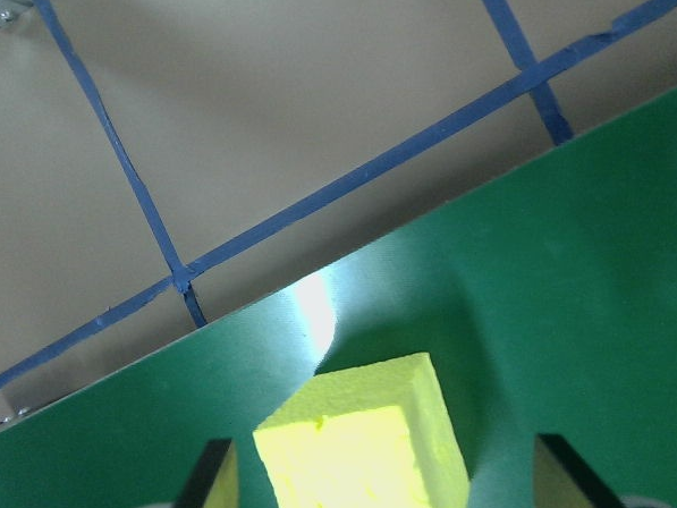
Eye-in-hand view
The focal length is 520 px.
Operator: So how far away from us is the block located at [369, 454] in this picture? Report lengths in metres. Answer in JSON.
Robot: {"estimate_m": 0.169}
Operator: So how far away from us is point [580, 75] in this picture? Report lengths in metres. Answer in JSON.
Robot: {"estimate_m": 0.252}
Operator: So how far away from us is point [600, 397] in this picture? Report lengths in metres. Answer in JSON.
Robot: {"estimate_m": 0.201}
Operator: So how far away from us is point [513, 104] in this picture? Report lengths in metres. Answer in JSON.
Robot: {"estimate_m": 0.264}
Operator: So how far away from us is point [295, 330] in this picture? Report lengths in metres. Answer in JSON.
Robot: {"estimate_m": 0.241}
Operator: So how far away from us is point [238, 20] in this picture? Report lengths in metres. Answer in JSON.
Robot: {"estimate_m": 0.307}
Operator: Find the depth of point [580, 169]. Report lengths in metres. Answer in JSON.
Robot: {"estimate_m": 0.195}
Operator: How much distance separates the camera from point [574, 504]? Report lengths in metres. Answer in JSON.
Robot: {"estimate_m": 0.119}
